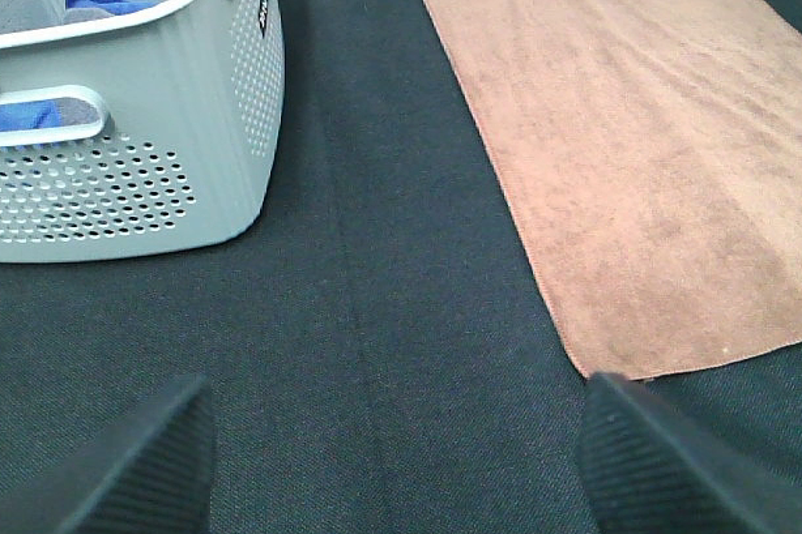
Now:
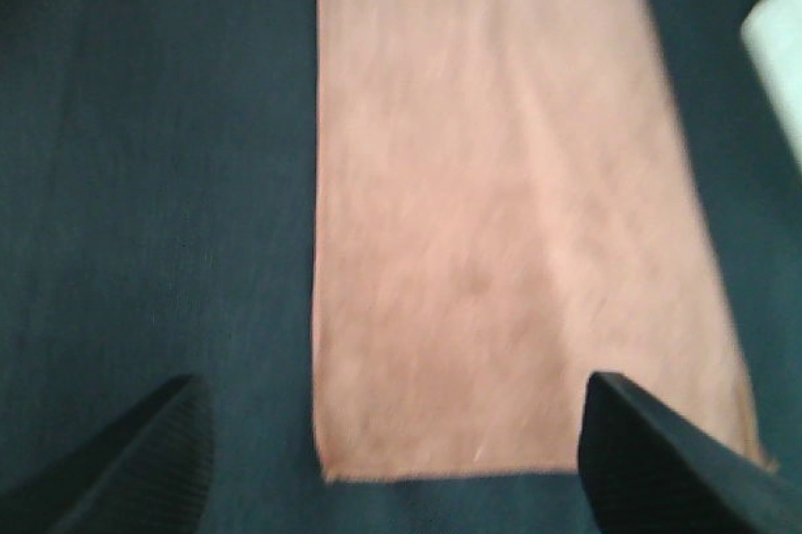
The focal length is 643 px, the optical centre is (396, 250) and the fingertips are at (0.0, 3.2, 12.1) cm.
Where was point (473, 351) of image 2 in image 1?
[686, 278]
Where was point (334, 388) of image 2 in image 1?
[575, 331]
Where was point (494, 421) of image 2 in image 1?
[729, 321]
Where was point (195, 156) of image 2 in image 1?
[423, 220]
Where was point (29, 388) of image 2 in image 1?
[375, 374]
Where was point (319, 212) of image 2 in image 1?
[518, 225]
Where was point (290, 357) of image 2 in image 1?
[534, 319]
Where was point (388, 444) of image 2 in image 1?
[637, 358]
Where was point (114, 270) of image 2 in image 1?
[399, 298]
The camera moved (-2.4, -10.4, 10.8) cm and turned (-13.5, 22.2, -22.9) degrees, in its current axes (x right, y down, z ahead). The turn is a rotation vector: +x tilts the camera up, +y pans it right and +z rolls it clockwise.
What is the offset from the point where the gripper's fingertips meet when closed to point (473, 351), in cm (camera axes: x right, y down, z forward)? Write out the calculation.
Match in image 1: (686, 278)
Lens distortion: small
With the camera's turn undone = (686, 278) rotated by (13.5, -22.2, 22.9) degrees = (423, 186)
Disparity in y = 186 - 351 = -165 px
Pixels from centre = 186 - 250 = -64 px
Depth = (focal length * move down - pixels from centre * move ahead) / disparity = (643 * (-10.4) - (-64) * 10.8) / (-165) = (-6687.2 - (-691.2)) / (-165) = -5996 / (-165) = 36.3 cm
Right of the camera = (x - centre x) * depth / focal length = (473 - 396) * 36.3 / 643 = 4.3 cm
Down from the camera = (y - centre y) * depth / focal length = (351 - 250) * 36.3 / 643 = 5.7 cm
From the fingertips = (right, down, depth) - fingertips = (4.3, 5.7, 36.3) - (0.0, 3.2, 12.1) = (4.3, 2.5, 24.2) cm
Would closing now pinch that exact spot? no
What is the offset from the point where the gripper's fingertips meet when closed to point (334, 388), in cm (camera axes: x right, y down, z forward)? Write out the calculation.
Match in image 1: (575, 331)
Lens distortion: small
With the camera's turn undone = (575, 331) rotated by (13.5, -22.2, 22.9) degrees = (312, 193)
Disparity in y = 193 - 388 = -195 px
Pixels from centre = 193 - 250 = -57 px
Depth = (focal length * move down - pixels from centre * move ahead) / disparity = (643 * (-10.4) - (-57) * 10.8) / (-195) = (-6687.2 - (-615.6)) / (-195) = -6071.6 / (-195) = 31.1 cm
Right of the camera = (x - centre x) * depth / focal length = (334 - 396) * 31.1 / 643 = -3.0 cm
Down from the camera = (y - centre y) * depth / focal length = (388 - 250) * 31.1 / 643 = 6.7 cm
From the fingertips = (right, down, depth) - fingertips = (-3.0, 6.7, 31.1) - (0.0, 3.2, 12.1) = (-3.0, 3.5, 19.0) cm
Would closing now pinch that exact spot? no
